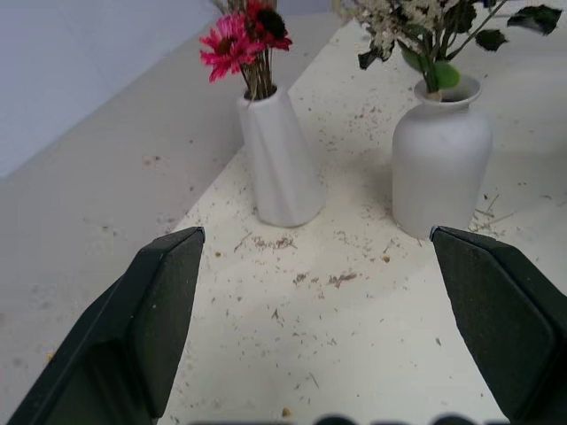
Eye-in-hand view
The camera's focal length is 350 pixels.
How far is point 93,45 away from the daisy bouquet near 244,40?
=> Roughly 55.8 cm
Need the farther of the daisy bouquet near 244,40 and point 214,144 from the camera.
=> Point 214,144
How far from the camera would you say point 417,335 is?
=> Roughly 27.2 cm
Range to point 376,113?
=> Roughly 47.7 cm
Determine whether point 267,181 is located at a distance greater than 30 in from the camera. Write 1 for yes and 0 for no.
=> 0
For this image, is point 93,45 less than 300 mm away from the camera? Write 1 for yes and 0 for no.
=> 0
